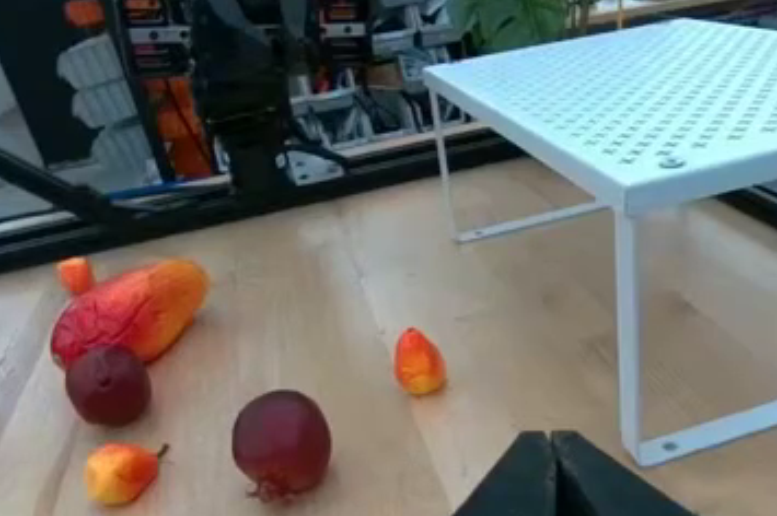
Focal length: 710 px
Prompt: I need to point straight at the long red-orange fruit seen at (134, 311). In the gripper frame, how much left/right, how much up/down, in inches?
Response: left by 8.8 in; down by 3.2 in

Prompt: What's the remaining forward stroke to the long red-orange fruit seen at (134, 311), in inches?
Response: around 12.6 in

